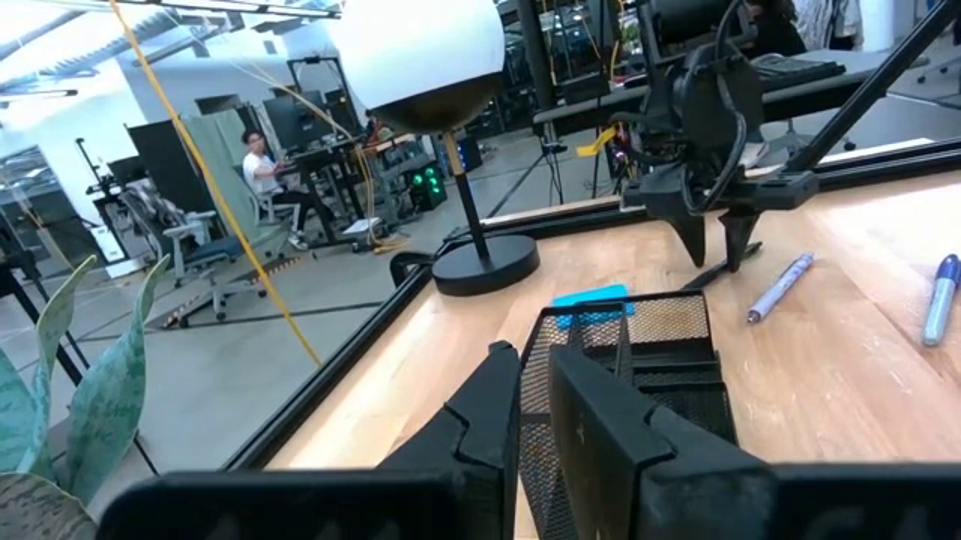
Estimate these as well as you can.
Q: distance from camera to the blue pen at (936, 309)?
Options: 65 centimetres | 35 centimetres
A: 35 centimetres
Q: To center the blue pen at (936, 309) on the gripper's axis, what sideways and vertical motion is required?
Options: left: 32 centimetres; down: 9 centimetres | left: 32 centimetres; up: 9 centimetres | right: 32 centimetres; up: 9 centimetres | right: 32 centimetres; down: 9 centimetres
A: right: 32 centimetres; down: 9 centimetres
